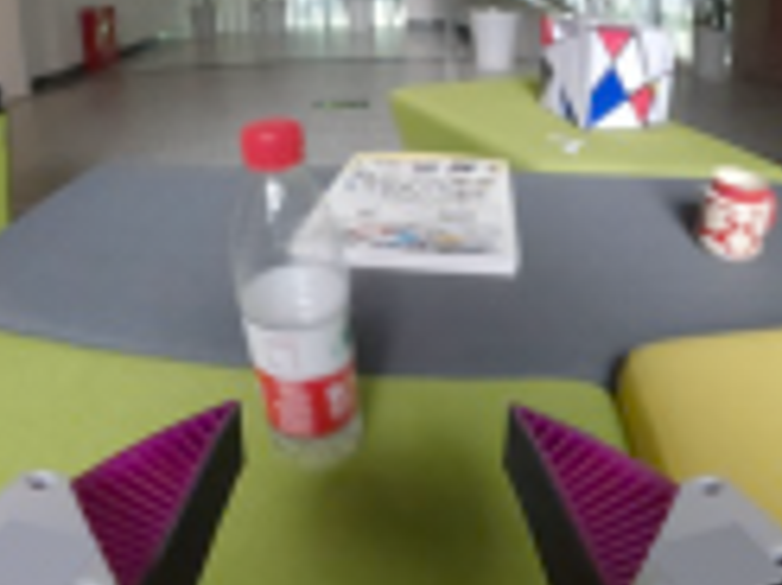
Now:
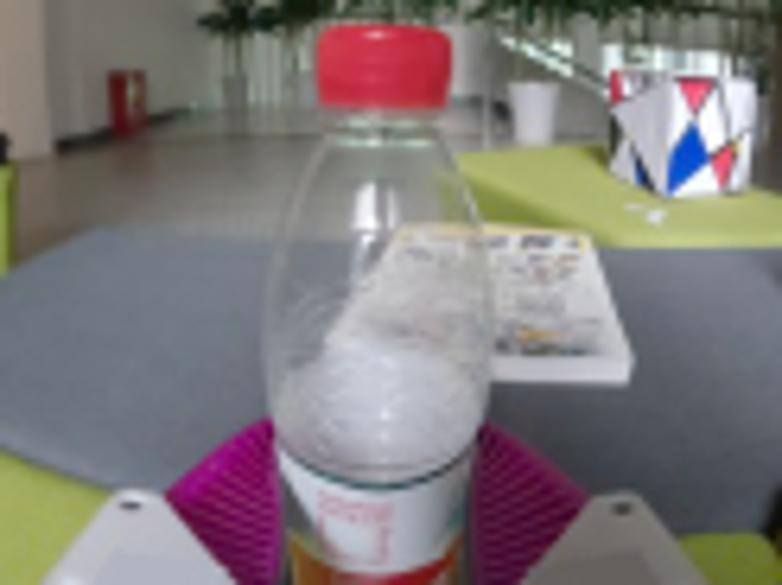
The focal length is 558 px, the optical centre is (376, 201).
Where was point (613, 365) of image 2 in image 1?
[503, 262]
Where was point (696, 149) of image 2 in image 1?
[614, 89]
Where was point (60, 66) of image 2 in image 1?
[32, 8]
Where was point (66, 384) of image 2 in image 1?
[103, 289]
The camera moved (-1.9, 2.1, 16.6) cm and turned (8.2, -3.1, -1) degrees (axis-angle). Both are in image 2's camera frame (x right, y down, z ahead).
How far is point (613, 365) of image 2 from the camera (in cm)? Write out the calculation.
Match in image 1: (503, 262)
Lens distortion: too large to triangulate
Depth by eye ~ 38.2 cm
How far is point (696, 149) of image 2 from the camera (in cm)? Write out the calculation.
Match in image 1: (614, 89)
Lens distortion: too large to triangulate
Depth by eye ~ 82.9 cm
